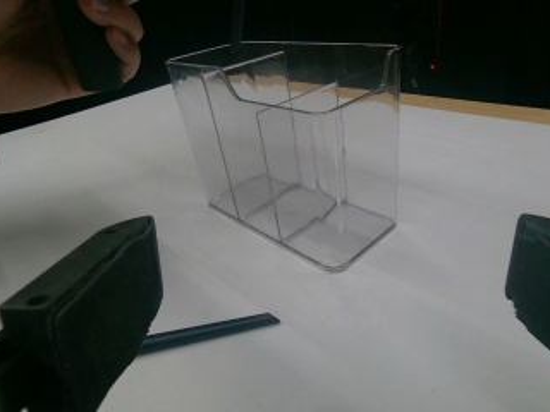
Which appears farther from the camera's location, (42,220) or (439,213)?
(42,220)

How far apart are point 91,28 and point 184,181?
136 mm

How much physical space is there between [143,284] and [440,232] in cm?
18.1

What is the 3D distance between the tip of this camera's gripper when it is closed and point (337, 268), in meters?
0.09

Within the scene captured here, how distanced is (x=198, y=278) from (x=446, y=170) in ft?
0.63

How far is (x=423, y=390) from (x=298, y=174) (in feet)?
0.34

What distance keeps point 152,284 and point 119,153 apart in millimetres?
353

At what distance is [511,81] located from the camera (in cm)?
141.5

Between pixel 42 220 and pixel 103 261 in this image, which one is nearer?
pixel 103 261

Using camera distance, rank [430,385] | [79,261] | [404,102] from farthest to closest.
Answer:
[404,102]
[430,385]
[79,261]

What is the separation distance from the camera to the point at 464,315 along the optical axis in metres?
0.16

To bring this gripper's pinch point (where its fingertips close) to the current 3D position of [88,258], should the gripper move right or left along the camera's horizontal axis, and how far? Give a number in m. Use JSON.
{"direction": "left", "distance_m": 0.050}

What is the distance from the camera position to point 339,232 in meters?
0.18

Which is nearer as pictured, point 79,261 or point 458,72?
point 79,261

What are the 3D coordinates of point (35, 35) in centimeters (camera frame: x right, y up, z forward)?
(-13.5, 9.7, 22.0)

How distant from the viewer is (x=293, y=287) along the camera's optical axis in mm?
193

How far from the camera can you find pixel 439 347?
14.8 cm

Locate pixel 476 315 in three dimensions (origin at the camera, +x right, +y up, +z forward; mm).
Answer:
(89, -48, 158)

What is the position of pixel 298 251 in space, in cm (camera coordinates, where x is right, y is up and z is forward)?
(1.4, -2.6, 21.1)

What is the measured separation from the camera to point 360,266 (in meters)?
0.20

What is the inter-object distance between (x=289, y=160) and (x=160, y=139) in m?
0.28

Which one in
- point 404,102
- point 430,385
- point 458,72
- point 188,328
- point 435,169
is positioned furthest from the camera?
point 458,72

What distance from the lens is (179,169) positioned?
343 millimetres

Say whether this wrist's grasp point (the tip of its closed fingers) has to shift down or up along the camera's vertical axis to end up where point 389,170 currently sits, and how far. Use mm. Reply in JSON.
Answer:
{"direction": "up", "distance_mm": 25}

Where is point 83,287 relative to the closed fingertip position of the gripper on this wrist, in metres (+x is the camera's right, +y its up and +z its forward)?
(-0.047, -0.007, -0.050)

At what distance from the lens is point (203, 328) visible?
17.3 centimetres

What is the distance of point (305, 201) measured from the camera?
0.18 metres
